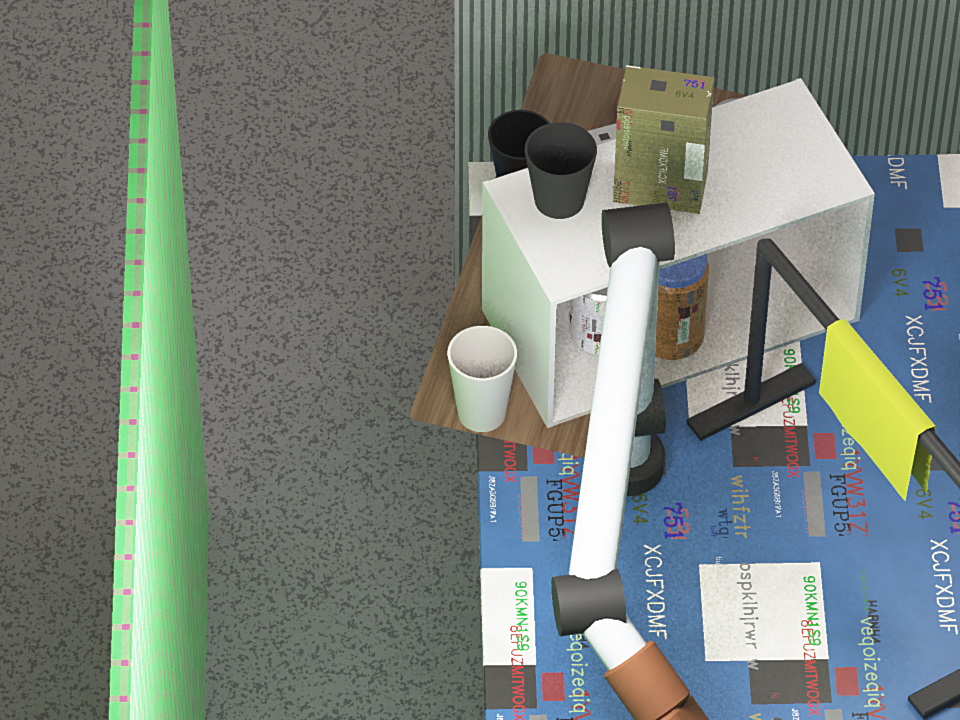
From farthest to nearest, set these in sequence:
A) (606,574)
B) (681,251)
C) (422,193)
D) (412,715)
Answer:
(422,193) > (412,715) > (681,251) > (606,574)

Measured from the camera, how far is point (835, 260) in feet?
16.23

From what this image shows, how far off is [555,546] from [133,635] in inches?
31.30

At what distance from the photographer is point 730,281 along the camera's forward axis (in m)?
4.98

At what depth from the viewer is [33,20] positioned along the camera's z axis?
6235 millimetres

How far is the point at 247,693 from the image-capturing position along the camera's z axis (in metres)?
5.50

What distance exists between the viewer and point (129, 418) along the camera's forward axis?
4.23 meters

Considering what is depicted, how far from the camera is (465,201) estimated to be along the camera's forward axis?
5.64 meters

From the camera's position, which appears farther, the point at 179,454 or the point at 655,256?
the point at 179,454

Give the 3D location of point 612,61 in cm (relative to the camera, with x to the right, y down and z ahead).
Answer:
(17.1, -38.6, 543.1)

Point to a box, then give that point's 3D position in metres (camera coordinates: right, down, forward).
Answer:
(663, 138), at (0.204, -0.246, 4.662)

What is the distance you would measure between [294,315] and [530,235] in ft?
3.95

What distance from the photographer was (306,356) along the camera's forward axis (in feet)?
19.18

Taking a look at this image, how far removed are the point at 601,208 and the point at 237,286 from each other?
1.26 metres

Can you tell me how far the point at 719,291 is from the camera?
195.81 inches

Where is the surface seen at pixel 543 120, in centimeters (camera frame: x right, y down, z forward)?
(7.6, -28.7, 504.1)

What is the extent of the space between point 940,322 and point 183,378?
0.91 meters

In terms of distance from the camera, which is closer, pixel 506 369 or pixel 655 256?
pixel 655 256
